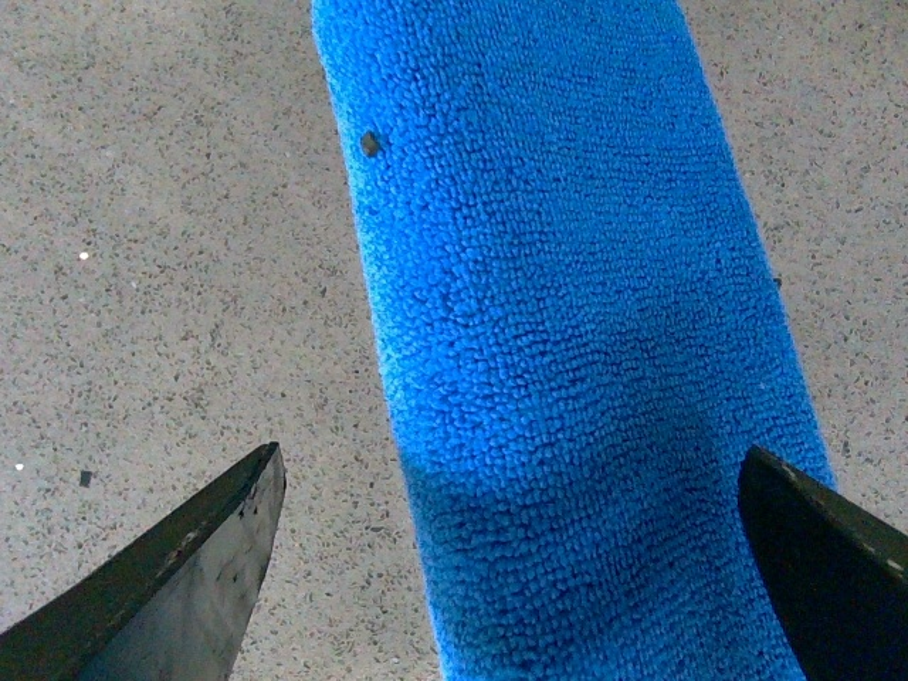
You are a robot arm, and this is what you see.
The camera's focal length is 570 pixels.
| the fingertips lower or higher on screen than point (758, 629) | higher |
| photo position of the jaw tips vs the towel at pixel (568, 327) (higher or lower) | lower |
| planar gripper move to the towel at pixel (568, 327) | 1.1 cm right, 2.3 cm up |
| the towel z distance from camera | 9.9 cm |
